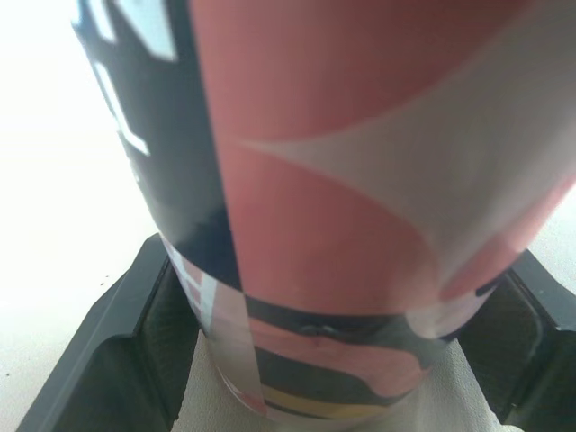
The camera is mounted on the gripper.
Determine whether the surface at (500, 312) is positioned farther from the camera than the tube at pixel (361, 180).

Yes.

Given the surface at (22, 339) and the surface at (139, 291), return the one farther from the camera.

The surface at (22, 339), it's more distant.

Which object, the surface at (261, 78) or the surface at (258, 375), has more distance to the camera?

The surface at (258, 375), it's more distant.

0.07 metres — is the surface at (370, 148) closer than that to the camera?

Yes.

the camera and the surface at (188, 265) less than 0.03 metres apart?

No.

